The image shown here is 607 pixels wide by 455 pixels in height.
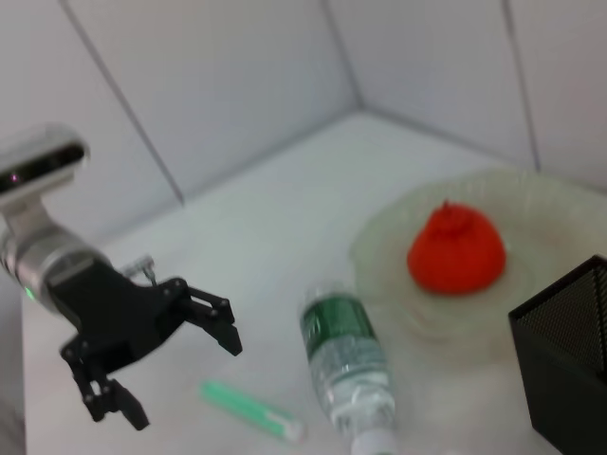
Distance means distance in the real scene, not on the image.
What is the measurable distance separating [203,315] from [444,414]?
0.189 metres

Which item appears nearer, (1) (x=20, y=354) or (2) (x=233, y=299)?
(2) (x=233, y=299)

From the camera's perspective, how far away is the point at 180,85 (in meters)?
0.840

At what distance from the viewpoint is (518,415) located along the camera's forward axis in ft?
1.318

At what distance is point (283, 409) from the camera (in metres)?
0.475

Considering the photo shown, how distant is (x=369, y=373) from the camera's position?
1.346 feet

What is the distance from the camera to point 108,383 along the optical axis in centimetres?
36.1

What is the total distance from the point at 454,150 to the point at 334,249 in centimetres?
22.4

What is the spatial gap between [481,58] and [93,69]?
1.651 feet

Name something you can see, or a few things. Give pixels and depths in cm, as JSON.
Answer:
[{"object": "bottle", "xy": [356, 371], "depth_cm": 41.2}, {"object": "glue stick", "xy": [251, 410], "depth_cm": 47.4}, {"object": "orange", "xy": [457, 248], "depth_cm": 49.5}]

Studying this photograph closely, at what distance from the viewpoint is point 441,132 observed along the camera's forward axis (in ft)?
2.579

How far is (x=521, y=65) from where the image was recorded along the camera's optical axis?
57.5cm

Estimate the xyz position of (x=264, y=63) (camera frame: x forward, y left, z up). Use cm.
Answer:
(88.4, 7.0, 25.3)

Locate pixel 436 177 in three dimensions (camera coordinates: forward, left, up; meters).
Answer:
(0.701, -0.155, 0.062)

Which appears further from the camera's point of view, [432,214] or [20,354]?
[20,354]

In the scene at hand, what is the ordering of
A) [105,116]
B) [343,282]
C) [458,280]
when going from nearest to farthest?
[458,280]
[343,282]
[105,116]

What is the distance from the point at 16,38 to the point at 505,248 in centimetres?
64.0

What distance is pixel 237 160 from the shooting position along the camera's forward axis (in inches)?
36.28
